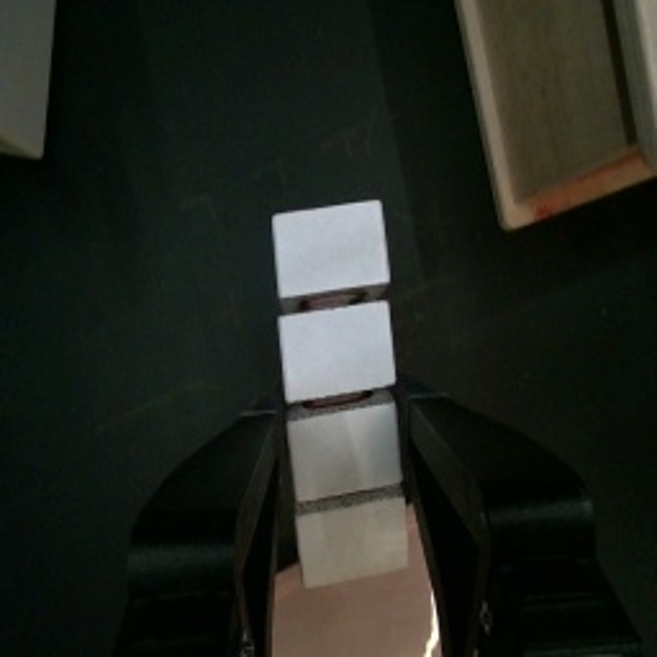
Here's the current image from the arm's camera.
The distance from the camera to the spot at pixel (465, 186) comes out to 22 cm.
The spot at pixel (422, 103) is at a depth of 22 cm.
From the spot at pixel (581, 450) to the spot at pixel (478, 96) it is 16 cm.
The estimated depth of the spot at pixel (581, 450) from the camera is 23 cm.
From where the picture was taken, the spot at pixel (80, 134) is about 21 cm away.
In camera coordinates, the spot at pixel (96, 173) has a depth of 21 cm.
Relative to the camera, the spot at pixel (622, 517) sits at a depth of 23 cm.
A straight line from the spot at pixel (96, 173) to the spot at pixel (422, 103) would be 18 cm long.
